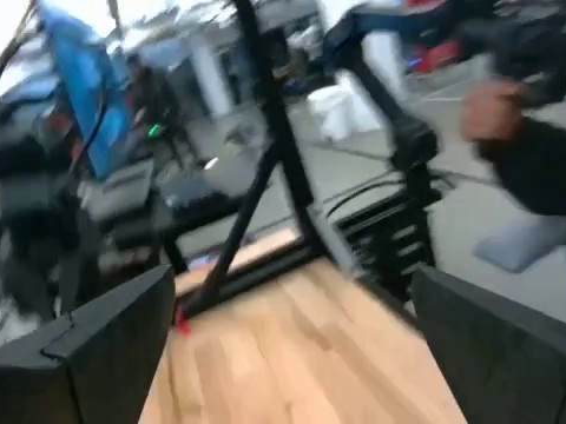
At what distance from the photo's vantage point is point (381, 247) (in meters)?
0.768

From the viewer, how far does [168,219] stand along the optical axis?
1.034 m

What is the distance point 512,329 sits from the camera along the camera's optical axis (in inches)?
2.85

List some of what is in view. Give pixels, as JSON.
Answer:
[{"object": "person", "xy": [552, 141]}]

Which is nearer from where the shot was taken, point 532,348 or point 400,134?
point 532,348

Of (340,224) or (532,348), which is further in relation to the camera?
(340,224)

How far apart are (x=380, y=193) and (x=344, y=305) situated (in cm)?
36.5

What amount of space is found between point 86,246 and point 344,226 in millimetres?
542

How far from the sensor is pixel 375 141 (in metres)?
4.362

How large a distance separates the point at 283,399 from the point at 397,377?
0.136 metres

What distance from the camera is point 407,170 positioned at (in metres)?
0.760

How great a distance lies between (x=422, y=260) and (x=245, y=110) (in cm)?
470.4

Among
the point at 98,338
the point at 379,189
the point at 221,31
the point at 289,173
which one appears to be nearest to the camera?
the point at 98,338

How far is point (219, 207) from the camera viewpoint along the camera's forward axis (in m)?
1.033

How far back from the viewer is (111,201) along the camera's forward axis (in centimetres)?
108.7

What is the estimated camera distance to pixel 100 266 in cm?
33.6

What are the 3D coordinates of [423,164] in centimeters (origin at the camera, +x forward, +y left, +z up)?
(75.7, -27.2, 9.3)

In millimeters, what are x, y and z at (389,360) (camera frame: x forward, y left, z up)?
(465, -128, -180)
